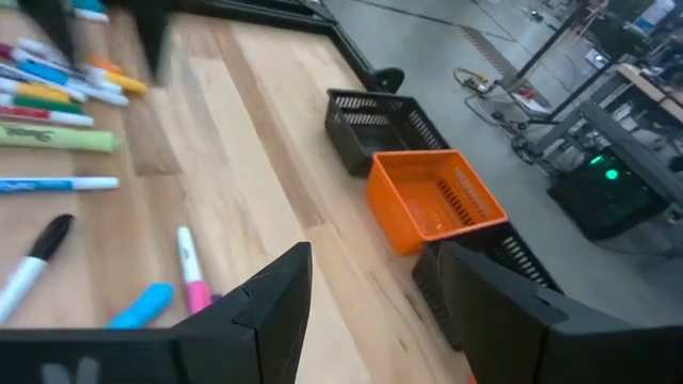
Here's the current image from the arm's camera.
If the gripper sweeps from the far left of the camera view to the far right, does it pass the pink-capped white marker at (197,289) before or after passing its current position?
Before
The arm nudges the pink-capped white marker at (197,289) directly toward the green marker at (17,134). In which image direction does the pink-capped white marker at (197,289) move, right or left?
Left
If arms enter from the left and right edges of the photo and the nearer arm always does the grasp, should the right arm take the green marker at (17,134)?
No
